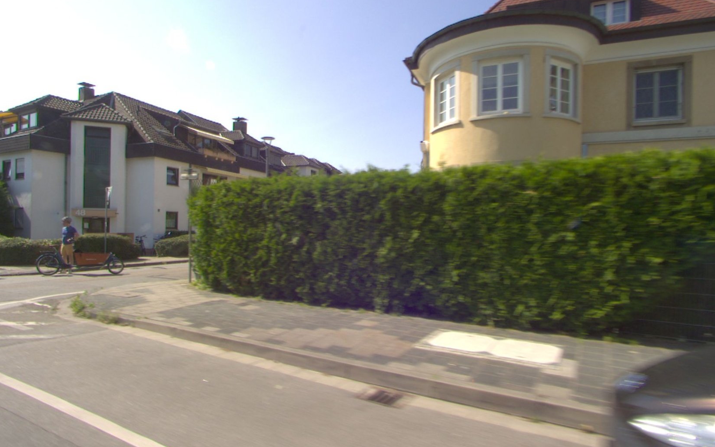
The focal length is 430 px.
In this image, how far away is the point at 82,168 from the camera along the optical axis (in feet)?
83.0

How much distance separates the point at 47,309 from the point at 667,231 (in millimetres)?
9970

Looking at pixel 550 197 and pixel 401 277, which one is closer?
pixel 550 197

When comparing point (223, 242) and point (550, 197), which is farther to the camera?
point (223, 242)

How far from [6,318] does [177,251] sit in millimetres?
15068

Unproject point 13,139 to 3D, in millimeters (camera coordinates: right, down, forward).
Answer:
(-20489, -4812, 24561)

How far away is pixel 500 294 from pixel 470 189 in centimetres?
163

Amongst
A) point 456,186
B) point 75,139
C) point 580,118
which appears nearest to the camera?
point 456,186

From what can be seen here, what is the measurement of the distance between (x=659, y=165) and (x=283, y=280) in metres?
6.39

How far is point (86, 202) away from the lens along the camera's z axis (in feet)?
84.0

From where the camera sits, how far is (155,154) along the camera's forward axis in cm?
2635

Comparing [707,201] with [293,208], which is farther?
[293,208]

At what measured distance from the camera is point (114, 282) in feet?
37.9

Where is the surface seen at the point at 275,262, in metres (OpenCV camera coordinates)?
(-1.67, 0.76, 8.56)

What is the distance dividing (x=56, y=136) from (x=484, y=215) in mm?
27277

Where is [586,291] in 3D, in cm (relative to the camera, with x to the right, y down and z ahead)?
(317, 90, 605)

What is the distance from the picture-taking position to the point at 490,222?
6613 mm

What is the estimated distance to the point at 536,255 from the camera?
6.30 meters

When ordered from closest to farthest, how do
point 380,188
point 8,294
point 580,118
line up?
point 380,188
point 8,294
point 580,118

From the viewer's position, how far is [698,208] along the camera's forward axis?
5.46m

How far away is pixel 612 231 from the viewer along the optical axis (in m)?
5.90

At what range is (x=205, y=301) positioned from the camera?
26.6ft

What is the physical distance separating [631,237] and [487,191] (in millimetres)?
1962
